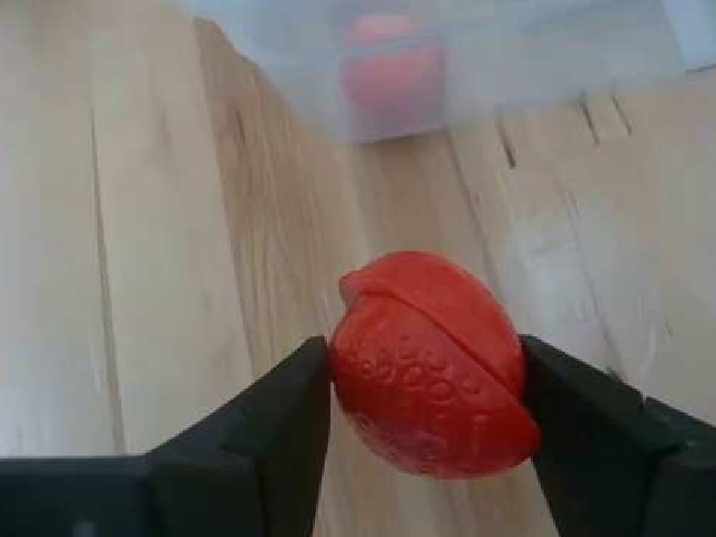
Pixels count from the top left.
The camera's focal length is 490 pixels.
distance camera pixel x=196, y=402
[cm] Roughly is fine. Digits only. 15
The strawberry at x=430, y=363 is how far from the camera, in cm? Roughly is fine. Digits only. 8
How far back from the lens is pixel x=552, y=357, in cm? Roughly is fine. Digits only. 9
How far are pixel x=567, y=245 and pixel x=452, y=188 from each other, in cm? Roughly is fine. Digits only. 4
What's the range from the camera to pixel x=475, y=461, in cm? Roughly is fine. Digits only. 9
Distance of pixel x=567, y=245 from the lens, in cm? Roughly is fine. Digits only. 14
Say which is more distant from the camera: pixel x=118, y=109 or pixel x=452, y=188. pixel x=118, y=109
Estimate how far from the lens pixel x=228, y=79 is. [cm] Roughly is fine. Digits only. 18
